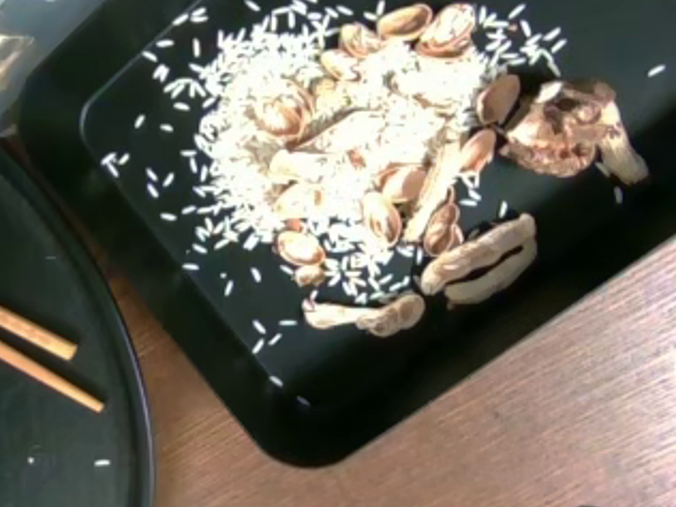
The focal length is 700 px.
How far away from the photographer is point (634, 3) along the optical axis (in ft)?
0.915

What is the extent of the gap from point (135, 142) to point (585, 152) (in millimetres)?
175

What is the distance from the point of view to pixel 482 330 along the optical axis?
0.939 feet

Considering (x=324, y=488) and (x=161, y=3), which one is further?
(x=324, y=488)

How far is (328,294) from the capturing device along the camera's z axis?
0.963 feet

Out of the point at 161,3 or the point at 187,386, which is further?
the point at 187,386

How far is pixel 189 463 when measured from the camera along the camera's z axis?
0.309 m

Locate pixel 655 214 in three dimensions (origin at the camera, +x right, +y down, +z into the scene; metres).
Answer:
(0.115, -0.014, 0.278)

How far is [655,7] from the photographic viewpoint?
279mm

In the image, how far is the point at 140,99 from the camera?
28.4cm

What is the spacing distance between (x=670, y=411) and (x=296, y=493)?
0.520ft

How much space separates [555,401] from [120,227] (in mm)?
196

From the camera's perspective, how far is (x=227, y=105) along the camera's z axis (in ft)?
0.928

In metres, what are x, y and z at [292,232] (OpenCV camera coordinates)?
(-0.020, -0.009, 0.289)

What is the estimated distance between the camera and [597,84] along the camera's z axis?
0.261 meters

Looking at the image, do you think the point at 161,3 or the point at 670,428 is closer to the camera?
the point at 161,3

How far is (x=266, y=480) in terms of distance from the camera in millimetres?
310

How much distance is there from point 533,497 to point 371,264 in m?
0.123

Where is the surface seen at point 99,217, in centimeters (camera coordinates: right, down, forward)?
(-10.0, -1.6, 28.2)

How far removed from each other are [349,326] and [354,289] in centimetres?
1.6

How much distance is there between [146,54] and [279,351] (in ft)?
0.448
